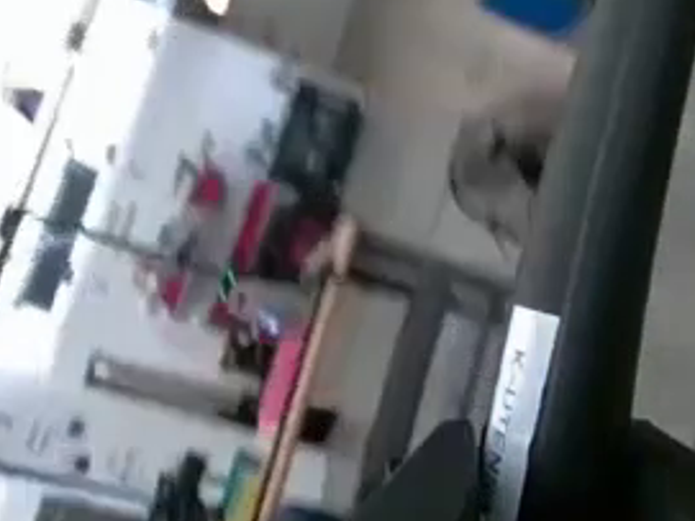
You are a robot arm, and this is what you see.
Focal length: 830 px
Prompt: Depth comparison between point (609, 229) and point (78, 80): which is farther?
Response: Point (78, 80) sits farther back.

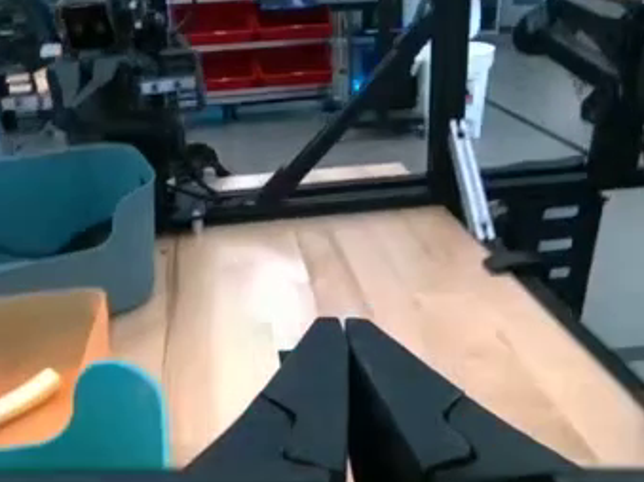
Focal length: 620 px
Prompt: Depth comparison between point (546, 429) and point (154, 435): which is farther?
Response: Point (546, 429) sits farther back.

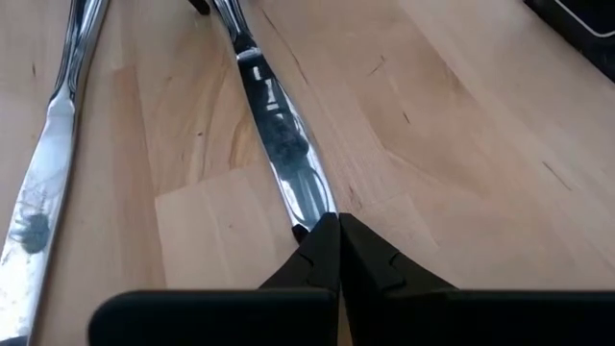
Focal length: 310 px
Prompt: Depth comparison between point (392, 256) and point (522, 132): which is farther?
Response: Point (522, 132) sits farther back.

